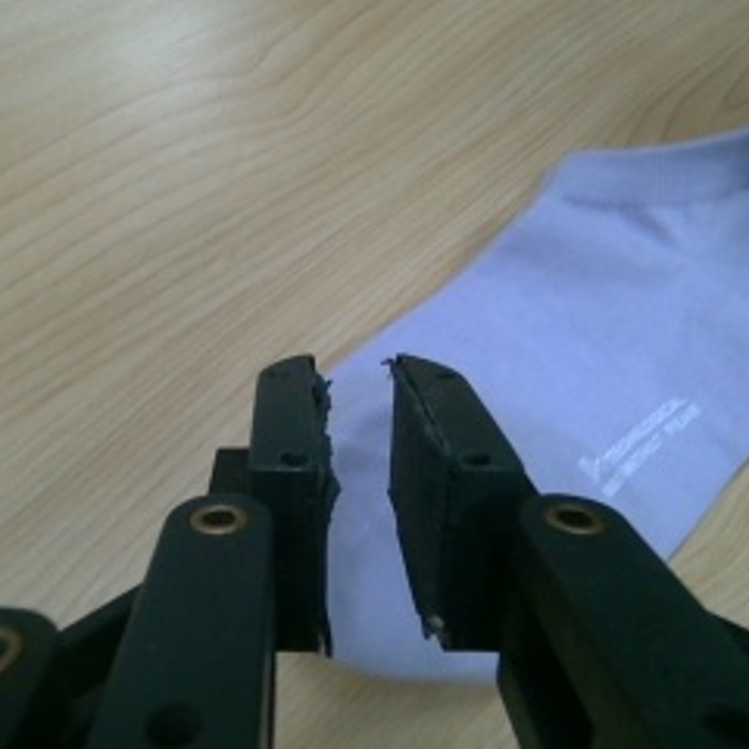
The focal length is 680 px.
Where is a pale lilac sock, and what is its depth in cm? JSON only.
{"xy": [653, 335], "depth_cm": 18.0}
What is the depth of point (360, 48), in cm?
24.2
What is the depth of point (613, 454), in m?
0.163
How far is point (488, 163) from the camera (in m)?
0.216
